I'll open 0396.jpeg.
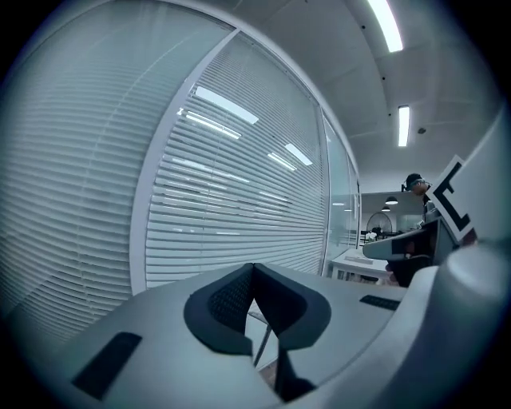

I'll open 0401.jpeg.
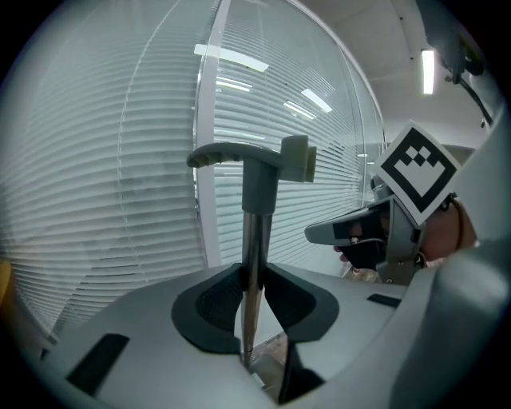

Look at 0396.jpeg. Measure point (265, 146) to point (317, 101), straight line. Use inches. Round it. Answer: Close to 39 in.
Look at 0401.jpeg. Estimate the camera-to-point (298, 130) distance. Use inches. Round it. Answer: It's 14 in away.
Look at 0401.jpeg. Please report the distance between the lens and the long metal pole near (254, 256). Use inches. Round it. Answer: About 3 in.
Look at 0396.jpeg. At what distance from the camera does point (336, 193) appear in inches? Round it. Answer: It's roughly 37 in from the lens.
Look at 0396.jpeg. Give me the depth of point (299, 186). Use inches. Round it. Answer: Looks like 22 in.
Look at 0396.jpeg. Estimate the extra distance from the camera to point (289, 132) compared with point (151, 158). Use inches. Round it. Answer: Roughly 13 in farther from the camera.
